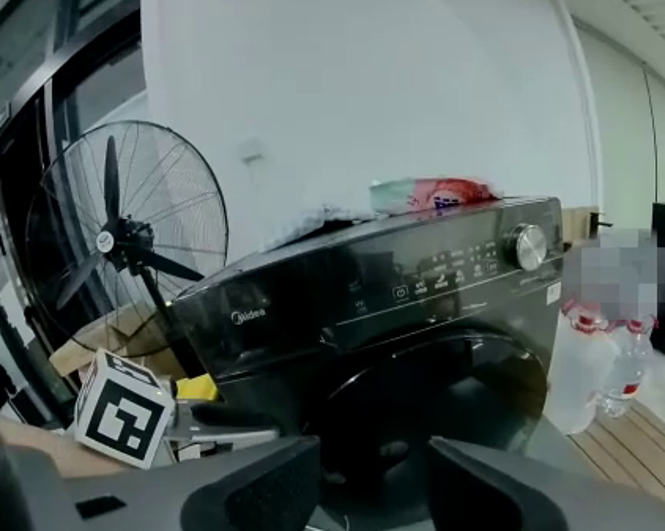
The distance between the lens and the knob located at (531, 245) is 25cm.
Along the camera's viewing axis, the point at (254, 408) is 31cm out.
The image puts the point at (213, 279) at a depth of 32cm.
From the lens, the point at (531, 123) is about 92cm away.
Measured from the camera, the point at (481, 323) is 28cm away.
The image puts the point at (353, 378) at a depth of 26cm.
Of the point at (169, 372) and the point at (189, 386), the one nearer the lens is the point at (189, 386).
